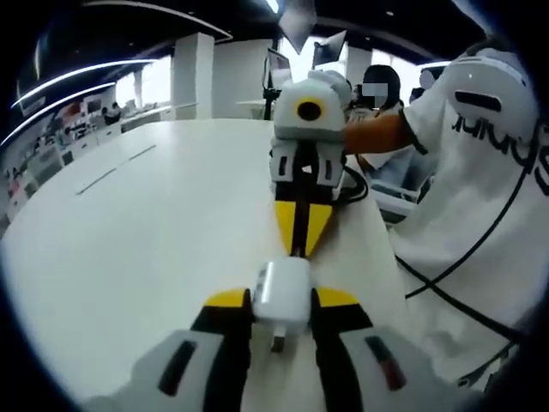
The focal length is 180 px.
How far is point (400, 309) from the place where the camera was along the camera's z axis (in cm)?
11.5

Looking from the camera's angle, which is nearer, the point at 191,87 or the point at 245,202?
the point at 245,202

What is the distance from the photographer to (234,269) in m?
0.150

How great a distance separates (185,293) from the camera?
0.404ft

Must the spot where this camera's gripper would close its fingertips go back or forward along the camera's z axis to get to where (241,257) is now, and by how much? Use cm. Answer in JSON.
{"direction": "forward", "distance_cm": 3.9}

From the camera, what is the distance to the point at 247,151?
1.299 feet

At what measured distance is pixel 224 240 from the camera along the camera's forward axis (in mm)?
178

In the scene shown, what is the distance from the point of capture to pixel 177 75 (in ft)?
9.904

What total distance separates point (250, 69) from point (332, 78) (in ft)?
16.324

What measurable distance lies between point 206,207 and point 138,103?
5.903 metres

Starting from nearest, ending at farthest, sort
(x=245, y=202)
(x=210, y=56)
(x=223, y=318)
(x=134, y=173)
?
(x=223, y=318)
(x=245, y=202)
(x=134, y=173)
(x=210, y=56)

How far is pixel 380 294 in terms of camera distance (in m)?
0.130

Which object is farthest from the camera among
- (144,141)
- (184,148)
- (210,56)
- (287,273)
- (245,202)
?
(210,56)

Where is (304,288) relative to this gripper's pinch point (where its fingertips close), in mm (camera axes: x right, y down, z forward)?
(18, -2, -27)

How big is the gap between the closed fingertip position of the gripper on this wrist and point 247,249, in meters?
0.055

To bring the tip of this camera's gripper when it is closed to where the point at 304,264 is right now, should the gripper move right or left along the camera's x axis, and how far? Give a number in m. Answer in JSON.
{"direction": "right", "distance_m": 0.019}

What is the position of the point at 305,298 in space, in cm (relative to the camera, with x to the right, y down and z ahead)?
(1.6, 5.3, 9.2)

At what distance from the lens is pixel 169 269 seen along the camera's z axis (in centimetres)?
13.9

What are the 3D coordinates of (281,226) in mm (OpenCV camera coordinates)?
(3, 18, 159)

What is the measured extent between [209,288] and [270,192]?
0.528ft

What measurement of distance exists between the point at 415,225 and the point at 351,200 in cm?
14.1

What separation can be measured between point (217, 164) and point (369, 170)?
2.292ft

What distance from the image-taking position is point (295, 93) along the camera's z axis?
0.153 meters

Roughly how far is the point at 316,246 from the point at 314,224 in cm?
3.4

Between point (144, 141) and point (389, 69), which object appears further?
point (389, 69)

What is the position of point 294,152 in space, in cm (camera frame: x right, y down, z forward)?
(1.8, -5.9, 19.5)

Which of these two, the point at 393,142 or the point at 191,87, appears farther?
the point at 191,87
